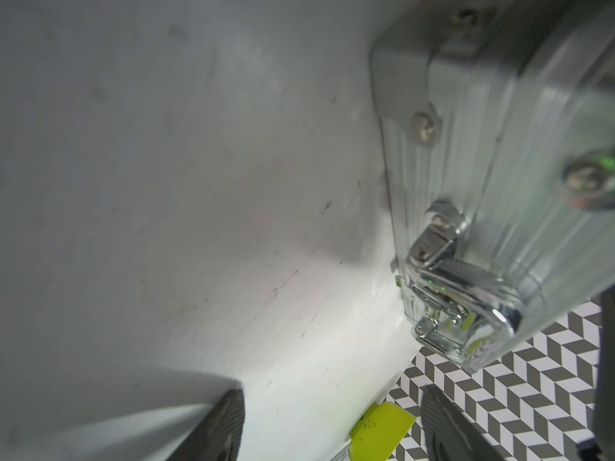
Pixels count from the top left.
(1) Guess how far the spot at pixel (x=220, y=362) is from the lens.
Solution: 8.0 centimeters
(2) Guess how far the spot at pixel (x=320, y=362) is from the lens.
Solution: 13.9 centimeters
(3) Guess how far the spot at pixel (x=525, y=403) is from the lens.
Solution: 45.4 centimeters
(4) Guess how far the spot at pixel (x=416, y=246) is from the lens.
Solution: 7.7 centimeters
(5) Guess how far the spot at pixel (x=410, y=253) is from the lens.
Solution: 7.8 centimeters
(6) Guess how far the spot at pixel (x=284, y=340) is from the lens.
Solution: 10.0 centimeters
